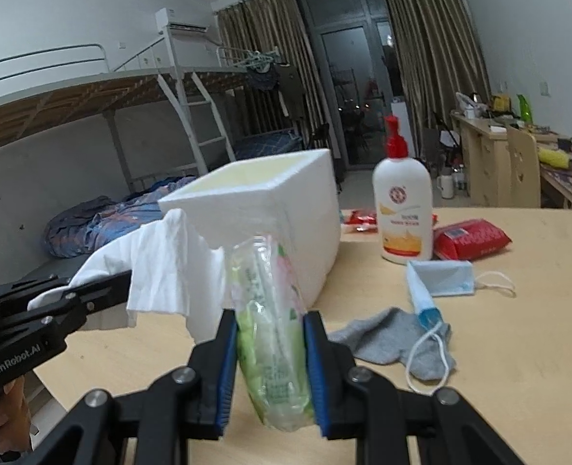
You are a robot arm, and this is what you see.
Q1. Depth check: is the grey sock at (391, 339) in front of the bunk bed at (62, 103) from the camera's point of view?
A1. Yes.

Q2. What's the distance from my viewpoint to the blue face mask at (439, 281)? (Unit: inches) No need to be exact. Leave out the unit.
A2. 12

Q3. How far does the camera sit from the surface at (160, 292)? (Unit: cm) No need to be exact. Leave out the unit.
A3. 16

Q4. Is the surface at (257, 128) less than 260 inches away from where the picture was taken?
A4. Yes.

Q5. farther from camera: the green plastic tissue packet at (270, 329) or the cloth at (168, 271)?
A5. cloth

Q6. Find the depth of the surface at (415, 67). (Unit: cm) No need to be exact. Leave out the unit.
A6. 287

